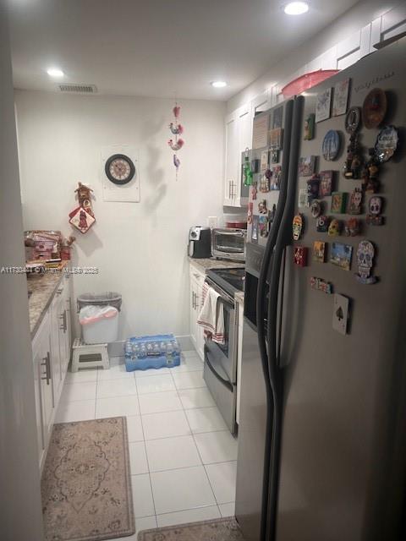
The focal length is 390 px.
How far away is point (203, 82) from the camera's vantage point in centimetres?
318

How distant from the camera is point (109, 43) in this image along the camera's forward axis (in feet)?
7.74

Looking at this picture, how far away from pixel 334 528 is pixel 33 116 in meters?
3.70

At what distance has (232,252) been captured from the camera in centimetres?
365

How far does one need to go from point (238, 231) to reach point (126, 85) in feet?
5.13

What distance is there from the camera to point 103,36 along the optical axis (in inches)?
88.8

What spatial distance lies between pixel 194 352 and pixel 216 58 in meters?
2.75

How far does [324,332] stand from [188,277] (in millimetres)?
2975

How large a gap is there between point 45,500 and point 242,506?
1.04 meters

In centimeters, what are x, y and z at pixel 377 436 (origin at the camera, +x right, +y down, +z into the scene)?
(41, 39, 93)

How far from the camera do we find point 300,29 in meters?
2.11

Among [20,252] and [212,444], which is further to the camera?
[212,444]

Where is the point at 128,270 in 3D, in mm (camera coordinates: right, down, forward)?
(-751, -4, 3918)

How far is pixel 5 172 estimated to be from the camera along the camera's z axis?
104 centimetres

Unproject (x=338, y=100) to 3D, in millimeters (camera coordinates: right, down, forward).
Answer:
(366, -460, 1055)

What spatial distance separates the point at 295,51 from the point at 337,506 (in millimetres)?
2410

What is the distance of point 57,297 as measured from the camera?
297 centimetres

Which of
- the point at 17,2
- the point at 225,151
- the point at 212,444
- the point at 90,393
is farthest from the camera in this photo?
the point at 225,151

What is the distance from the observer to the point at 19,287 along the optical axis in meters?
1.13

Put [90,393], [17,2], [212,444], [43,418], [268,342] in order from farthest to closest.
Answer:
[90,393] → [212,444] → [43,418] → [17,2] → [268,342]

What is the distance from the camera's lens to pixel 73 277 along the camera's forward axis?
12.5 feet

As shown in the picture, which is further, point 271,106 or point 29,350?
point 271,106

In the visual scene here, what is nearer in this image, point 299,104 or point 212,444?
point 299,104
